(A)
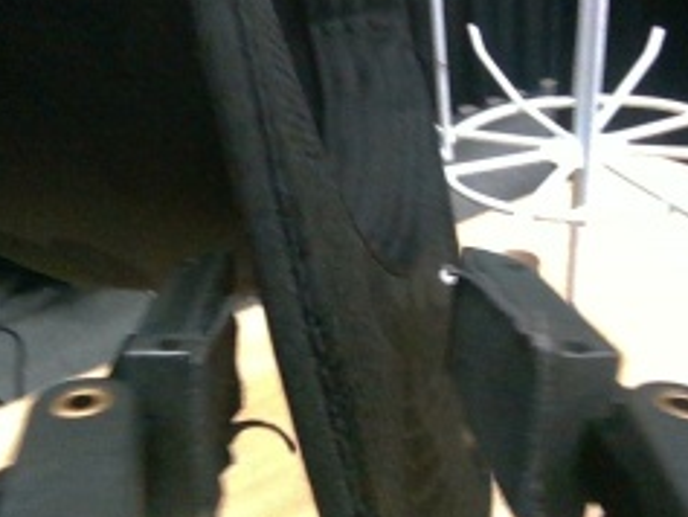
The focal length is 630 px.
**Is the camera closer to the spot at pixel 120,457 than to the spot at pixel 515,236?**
Yes

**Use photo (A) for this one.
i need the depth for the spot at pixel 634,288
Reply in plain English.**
Roughly 49 cm from the viewpoint.

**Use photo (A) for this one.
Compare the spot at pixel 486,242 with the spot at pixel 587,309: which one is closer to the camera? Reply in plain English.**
The spot at pixel 587,309 is the nearer one.

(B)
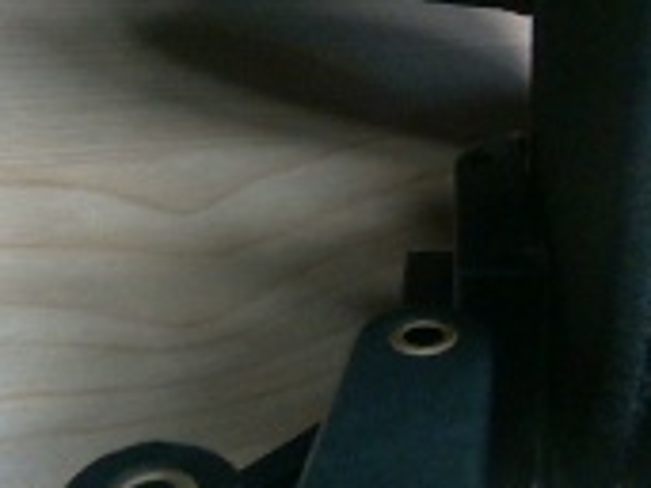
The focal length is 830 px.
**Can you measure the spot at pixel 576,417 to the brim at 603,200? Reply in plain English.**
~2 cm

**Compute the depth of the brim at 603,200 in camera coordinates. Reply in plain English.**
Maybe 6 cm.

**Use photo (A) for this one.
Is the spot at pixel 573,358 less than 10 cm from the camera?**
Yes

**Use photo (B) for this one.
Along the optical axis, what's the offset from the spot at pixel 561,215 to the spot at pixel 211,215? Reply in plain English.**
10 cm farther.

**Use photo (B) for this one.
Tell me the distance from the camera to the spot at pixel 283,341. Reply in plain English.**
Close to 16 cm.

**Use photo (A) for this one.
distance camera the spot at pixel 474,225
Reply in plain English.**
Close to 60 cm.

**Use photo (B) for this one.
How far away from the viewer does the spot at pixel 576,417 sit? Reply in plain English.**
Depth: 8 cm.

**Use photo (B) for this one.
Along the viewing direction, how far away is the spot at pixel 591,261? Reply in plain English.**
Depth: 7 cm.

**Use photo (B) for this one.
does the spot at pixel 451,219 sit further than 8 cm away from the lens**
Yes

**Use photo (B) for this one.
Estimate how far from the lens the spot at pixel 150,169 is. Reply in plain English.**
Depth: 17 cm.

